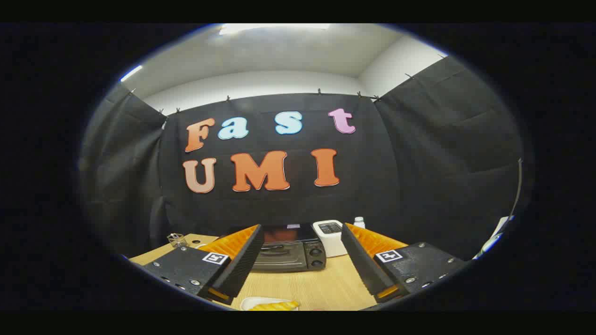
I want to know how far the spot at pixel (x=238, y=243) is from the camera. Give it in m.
0.102 m
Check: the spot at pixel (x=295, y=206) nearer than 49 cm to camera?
No
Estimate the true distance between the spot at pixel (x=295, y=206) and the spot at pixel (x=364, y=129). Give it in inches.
31.1 in
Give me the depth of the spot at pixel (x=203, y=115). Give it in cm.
95.2 cm
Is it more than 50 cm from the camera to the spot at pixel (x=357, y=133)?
Yes
